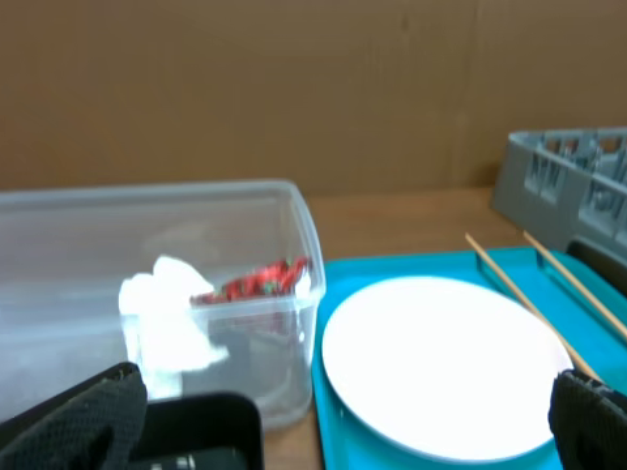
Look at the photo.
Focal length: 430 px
**How far off is the spot at pixel (166, 111) from whoever took this picture, in inches? No need to be exact. Spell it out.**
Twenty-two inches

**what depth is the spot at pixel (434, 140) at
Measure in inches. No need to be exact. Spell it out.**
Twenty-four inches

**Has the spot at pixel (246, 310) got more than 4 inches of space between it and the camera?**
Yes

**How far from the camera would you say the spot at pixel (416, 120) is, in inches? No need to be exact. Spell it out.**
Twenty-four inches

